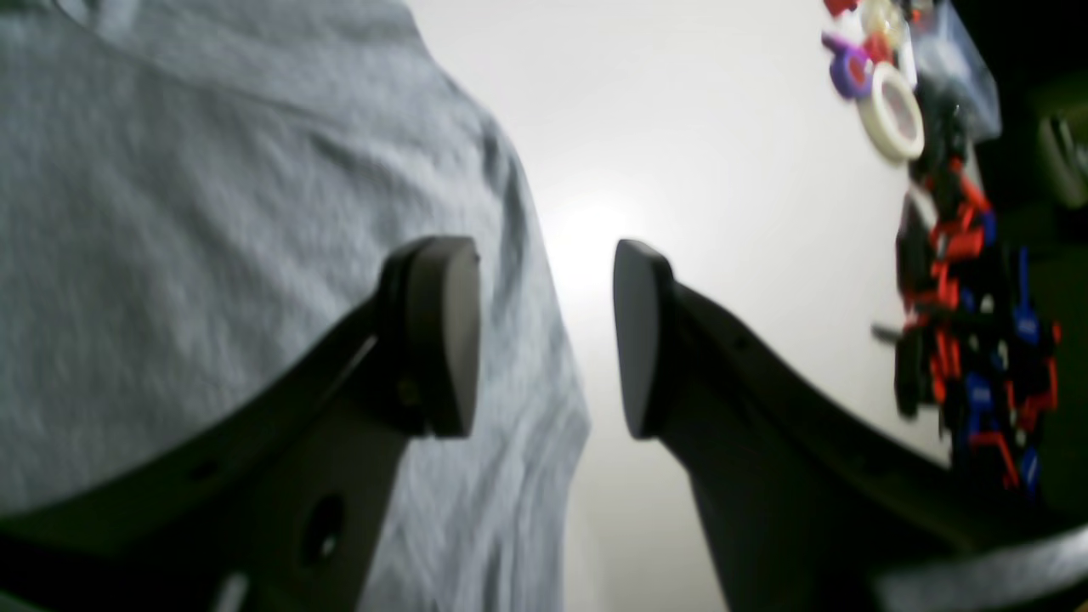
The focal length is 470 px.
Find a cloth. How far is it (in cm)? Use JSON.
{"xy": [247, 138], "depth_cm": 18.8}
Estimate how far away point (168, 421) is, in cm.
15.7
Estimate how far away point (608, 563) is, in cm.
24.3
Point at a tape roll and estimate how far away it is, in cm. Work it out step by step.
Location: (889, 109)
Edges: (873, 70), (908, 159)
Span in pixels = √((908 − 873)² + (159 − 70)²) = 96 px
Actual span ≈ 11.6 cm
Depth = focal length × actual span / span in pixels = 470 × 11.6 / 96 = 56.8 cm
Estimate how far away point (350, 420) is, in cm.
7.4
